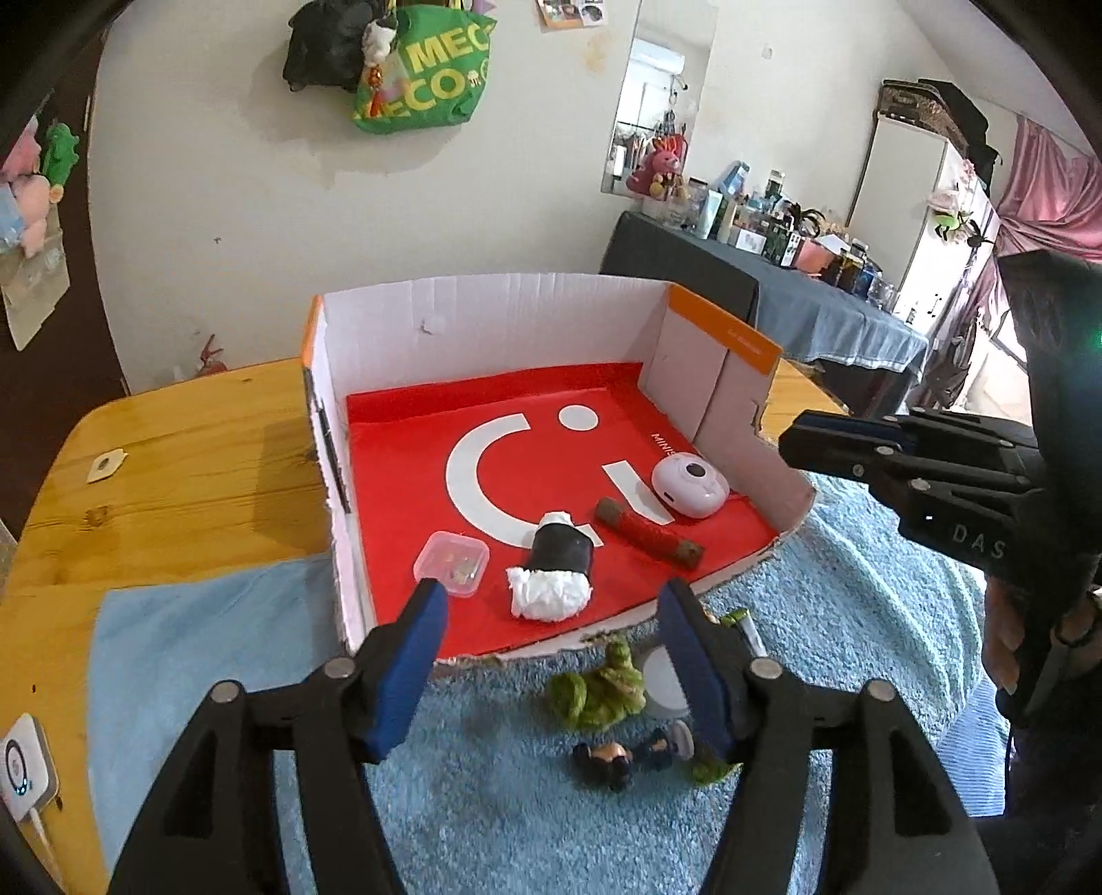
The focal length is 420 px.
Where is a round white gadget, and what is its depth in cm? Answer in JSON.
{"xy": [691, 486], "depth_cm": 26.7}
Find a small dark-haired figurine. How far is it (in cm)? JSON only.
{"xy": [610, 758], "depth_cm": 14.9}
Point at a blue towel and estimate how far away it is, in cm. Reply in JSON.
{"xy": [861, 586], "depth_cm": 24.5}
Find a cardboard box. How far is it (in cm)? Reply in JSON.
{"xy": [496, 317], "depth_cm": 30.2}
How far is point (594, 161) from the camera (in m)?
1.051
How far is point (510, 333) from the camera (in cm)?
31.5
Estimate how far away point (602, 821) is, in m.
0.139
